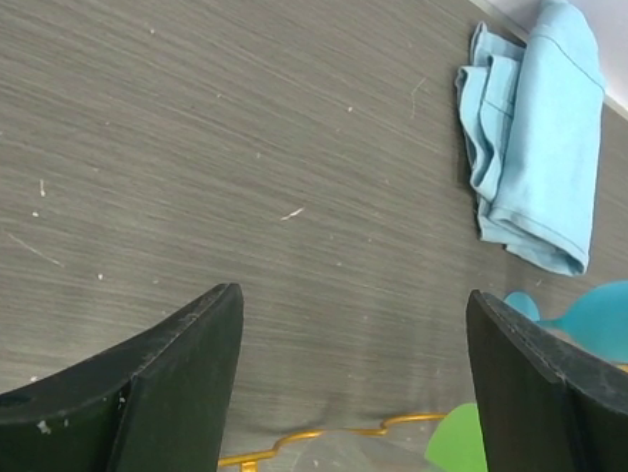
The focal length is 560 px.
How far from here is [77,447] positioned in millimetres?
66

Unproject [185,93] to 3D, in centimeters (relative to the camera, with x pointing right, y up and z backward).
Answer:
(-9.7, 10.9, -43.5)

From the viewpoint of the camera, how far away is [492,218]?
0.586m

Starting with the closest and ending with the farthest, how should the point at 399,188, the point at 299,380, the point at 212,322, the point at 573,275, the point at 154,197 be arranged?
the point at 212,322 < the point at 154,197 < the point at 299,380 < the point at 399,188 < the point at 573,275

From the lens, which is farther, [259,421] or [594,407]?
[259,421]

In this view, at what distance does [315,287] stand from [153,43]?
22.8 centimetres

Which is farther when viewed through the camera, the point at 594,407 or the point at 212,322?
the point at 212,322

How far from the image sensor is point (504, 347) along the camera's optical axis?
108 millimetres

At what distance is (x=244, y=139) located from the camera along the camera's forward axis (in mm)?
457

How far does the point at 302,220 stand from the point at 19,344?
22.4cm

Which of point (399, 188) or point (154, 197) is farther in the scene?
point (399, 188)

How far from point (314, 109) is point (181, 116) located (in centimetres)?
12.4

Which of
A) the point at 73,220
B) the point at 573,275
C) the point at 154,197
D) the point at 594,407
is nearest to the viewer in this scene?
the point at 594,407

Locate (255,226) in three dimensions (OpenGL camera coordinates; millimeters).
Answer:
(-46, 8, -452)

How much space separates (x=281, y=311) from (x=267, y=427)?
8.9 centimetres

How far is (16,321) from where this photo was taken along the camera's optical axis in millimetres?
353

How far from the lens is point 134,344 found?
0.104 meters

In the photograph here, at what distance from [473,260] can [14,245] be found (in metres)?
0.424

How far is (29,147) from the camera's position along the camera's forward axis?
0.370 metres

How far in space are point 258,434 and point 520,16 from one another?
59.6cm

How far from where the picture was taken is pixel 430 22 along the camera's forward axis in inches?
23.79

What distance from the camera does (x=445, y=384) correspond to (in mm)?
540

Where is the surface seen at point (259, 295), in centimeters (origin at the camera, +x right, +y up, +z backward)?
(-4.2, -4.7, -44.4)
